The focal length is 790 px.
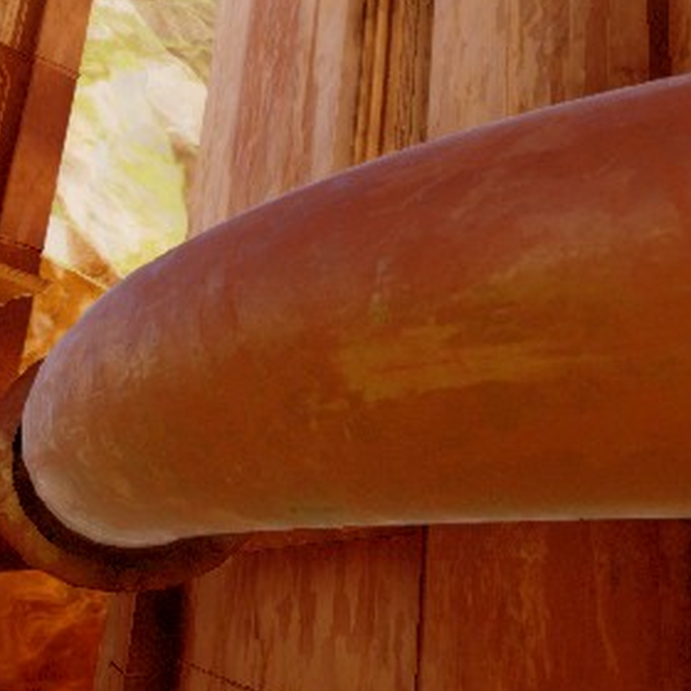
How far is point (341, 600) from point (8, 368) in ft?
44.9

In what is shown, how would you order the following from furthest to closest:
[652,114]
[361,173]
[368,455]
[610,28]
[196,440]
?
[610,28], [196,440], [361,173], [368,455], [652,114]

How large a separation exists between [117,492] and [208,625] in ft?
14.3

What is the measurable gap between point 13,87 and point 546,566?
17.5m

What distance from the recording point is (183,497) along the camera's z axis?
1255 millimetres

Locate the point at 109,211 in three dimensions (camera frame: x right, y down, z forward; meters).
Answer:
(-6.03, -3.62, 23.45)

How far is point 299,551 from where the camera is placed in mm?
3998

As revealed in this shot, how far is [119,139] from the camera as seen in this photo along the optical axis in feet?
83.8

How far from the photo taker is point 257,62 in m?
7.76

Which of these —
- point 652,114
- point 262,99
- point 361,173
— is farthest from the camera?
point 262,99

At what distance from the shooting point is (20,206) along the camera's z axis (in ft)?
54.0

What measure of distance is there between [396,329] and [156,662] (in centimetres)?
609

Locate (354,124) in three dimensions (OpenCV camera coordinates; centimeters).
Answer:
(10, -134, 494)

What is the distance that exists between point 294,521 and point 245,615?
12.3 feet

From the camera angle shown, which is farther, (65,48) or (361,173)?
(65,48)

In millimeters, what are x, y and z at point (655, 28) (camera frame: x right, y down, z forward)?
(787, -808, 1899)

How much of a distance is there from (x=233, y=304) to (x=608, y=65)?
1486 mm

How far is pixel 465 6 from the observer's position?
3439mm

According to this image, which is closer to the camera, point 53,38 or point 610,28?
point 610,28

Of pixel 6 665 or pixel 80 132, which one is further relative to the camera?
pixel 80 132

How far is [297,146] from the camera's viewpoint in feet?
19.0

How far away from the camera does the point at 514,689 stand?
1.73 meters

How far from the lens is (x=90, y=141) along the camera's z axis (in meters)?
23.6
